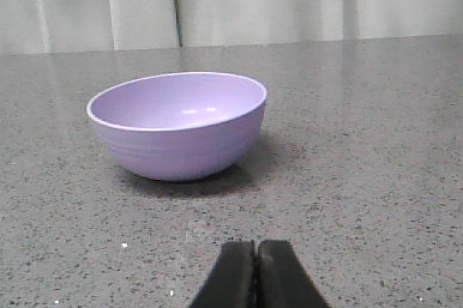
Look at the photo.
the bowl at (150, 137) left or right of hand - Left
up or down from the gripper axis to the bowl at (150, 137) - Down
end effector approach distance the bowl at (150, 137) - 10.3in
